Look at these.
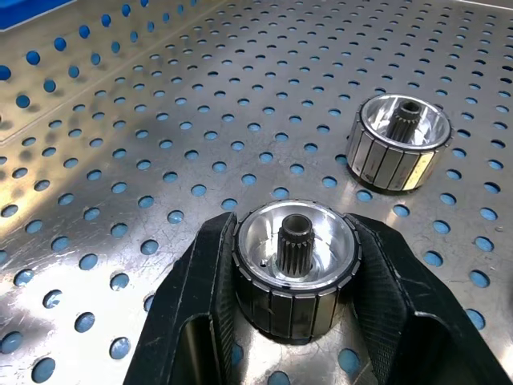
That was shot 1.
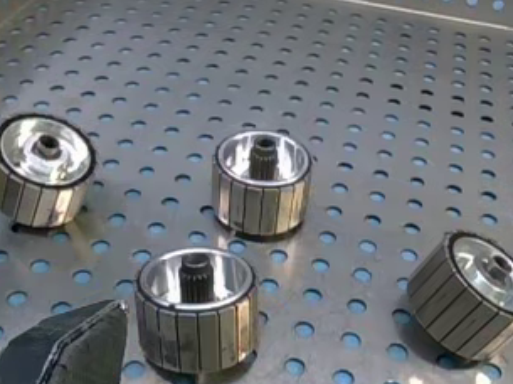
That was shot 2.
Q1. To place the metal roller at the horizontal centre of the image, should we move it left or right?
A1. Left

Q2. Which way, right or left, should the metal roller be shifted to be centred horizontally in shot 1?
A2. Left

